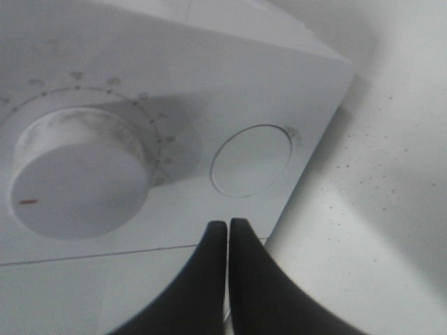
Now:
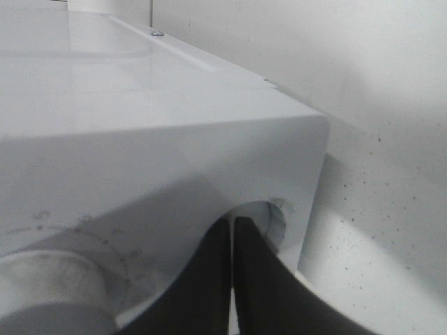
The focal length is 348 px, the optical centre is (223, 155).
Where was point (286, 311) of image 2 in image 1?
on the gripper
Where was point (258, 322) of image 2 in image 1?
on the gripper
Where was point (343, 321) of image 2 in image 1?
on the gripper
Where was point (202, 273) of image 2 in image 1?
on the gripper
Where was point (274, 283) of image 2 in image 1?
on the gripper
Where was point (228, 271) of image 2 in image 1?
on the gripper
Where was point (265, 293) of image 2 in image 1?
on the gripper
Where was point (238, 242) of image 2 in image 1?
on the gripper
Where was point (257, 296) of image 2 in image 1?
on the gripper
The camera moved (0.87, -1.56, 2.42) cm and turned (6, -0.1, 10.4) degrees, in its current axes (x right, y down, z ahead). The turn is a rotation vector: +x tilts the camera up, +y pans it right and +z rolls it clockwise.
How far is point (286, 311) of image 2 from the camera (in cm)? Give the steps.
Match in image 1: it moves with the camera, so can't triangulate
Estimated depth ≈ 6.8 cm
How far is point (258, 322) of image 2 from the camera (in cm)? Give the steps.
Match in image 1: it moves with the camera, so can't triangulate
Estimated depth ≈ 6.5 cm
